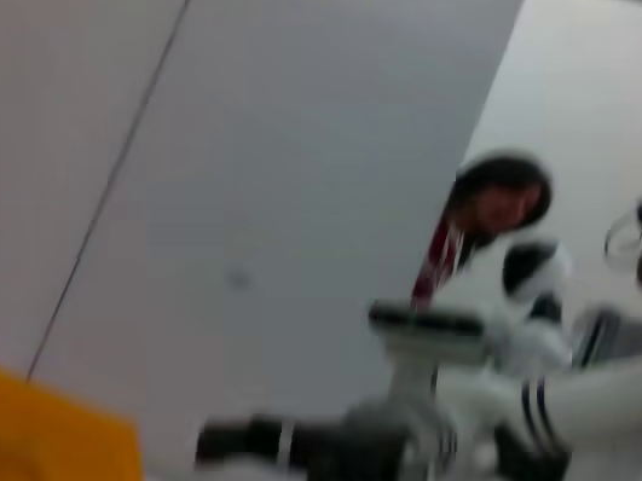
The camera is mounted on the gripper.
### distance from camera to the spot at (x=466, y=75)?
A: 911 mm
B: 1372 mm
A

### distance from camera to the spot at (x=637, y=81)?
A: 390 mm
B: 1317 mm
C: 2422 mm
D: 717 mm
C

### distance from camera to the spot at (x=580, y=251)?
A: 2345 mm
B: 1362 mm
A

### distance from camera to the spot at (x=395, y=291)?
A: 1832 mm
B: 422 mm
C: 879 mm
C

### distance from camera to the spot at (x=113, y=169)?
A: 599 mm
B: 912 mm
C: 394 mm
B

